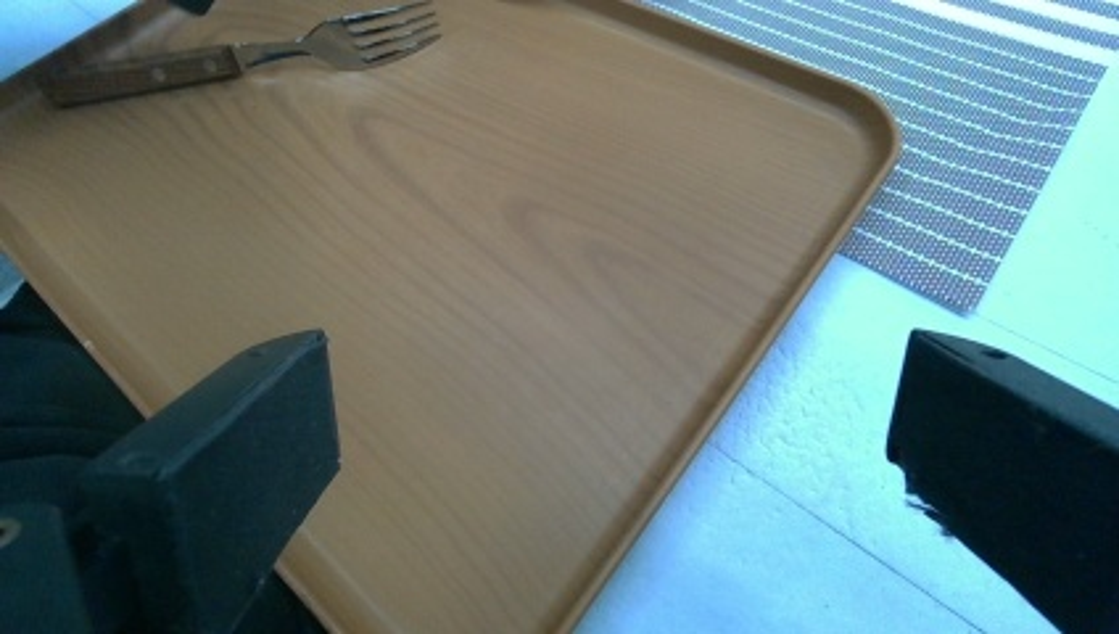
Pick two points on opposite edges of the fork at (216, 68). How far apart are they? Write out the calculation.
True size ~ 20.0 cm
Edge pixels: (54, 100), (437, 26)
Apparent size = sqrt((437 - 54)**2 + (100 - 26)**2) = 390 px
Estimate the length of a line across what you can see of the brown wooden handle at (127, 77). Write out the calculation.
True size ~ 10.0 cm
Edge pixels: (44, 91), (235, 59)
Apparent size = sqrt((235 - 44)**2 + (91 - 59)**2) = 194 px
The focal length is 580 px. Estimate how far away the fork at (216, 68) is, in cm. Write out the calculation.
Distance from the camera = focal length * true size / apparent size = 580 * 20.0 / 390 = 29.7 cm
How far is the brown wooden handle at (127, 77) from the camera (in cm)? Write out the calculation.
Distance from the camera = focal length * true size / apparent size = 580 * 10.0 / 194 = 29.9 cm
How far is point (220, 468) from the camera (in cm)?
6.4
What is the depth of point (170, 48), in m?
0.310
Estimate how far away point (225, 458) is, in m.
0.065
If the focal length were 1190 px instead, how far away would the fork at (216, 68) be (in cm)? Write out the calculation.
Distance from the camera = focal length * true size / apparent size = 1190 * 20.0 / 390 = 61.0 cm
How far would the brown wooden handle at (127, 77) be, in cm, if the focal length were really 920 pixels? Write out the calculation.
Distance from the camera = focal length * true size / apparent size = 920 * 10.0 / 194 = 47.4 cm
